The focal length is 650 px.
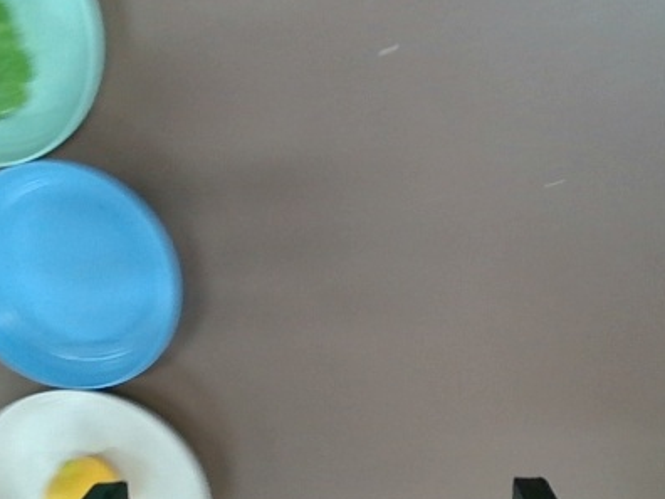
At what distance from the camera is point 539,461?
1.819 ft

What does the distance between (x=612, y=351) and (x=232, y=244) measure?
12.77 inches

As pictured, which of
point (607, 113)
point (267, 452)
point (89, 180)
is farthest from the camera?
point (267, 452)

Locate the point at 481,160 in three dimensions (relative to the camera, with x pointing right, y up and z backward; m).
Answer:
(0.114, 0.068, -0.494)

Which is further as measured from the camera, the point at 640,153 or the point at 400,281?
the point at 400,281

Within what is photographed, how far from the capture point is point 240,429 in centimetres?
59.6

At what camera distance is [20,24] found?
51.5cm

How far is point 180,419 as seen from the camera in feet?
1.98

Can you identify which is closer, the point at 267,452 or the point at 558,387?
the point at 558,387

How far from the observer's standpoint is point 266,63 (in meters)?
0.50

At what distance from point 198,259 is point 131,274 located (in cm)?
5.8

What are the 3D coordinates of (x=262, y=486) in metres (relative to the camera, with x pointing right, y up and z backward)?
(-0.065, -0.222, -0.610)

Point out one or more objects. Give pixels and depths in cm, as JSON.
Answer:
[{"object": "blue plate", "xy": [64, 273], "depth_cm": 56.7}]

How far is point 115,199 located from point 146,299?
9.0cm

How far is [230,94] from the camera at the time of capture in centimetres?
51.3

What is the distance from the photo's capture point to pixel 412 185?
508 mm

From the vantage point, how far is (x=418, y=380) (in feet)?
1.82

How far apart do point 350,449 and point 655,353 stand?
273 millimetres
